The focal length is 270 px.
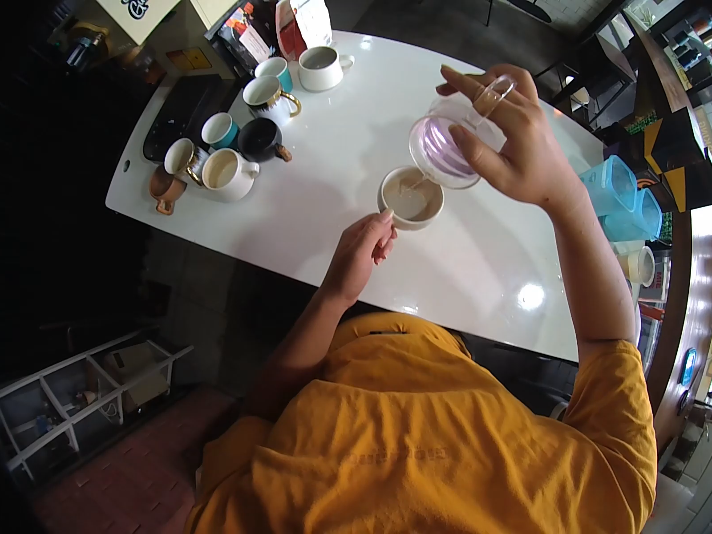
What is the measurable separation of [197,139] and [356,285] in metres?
0.454

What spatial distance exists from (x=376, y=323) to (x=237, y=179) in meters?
0.338

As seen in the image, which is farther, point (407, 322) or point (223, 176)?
point (223, 176)

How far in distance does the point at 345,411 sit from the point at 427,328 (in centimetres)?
24.0

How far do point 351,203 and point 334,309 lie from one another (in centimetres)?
23.8

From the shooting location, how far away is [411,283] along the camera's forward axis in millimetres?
475

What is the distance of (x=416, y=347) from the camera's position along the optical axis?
33.9cm

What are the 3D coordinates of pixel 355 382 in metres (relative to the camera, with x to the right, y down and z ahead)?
(-0.002, 0.131, 0.294)

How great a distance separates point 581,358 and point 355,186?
18.08 inches

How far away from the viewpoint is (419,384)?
0.285 m

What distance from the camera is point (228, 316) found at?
1474 millimetres

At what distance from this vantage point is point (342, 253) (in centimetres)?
30.6

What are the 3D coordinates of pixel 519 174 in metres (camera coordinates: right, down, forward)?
(0.124, -0.073, 0.174)

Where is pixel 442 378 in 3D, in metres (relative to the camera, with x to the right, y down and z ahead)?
(0.099, 0.131, 0.290)

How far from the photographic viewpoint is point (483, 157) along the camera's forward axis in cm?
17.5

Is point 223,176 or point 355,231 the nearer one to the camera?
point 355,231

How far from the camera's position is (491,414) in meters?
0.204

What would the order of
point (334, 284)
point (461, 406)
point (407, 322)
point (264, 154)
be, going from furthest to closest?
point (264, 154), point (407, 322), point (334, 284), point (461, 406)

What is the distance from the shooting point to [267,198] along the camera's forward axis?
1.594 ft

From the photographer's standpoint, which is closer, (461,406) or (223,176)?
(461,406)

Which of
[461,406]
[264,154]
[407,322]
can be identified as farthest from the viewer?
[264,154]

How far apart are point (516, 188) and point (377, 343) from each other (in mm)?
257

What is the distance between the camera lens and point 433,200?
356mm
